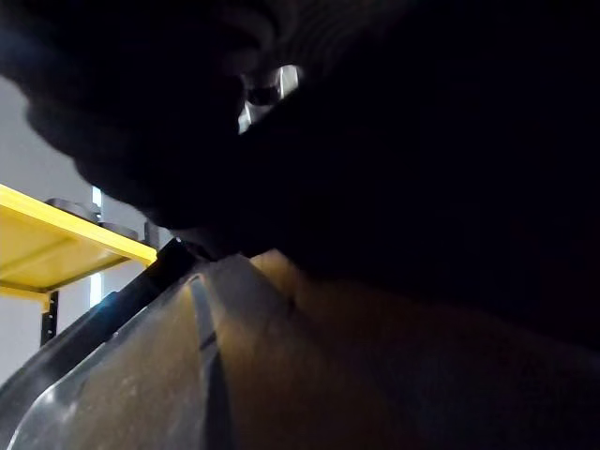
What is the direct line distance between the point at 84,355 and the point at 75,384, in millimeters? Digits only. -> 57
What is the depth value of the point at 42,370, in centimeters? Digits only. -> 19.3
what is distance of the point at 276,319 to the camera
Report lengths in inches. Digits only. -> 2.7
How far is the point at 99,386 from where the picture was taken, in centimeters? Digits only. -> 13.9
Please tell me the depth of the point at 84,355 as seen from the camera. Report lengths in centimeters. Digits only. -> 21.1
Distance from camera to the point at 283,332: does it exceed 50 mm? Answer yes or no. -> Yes
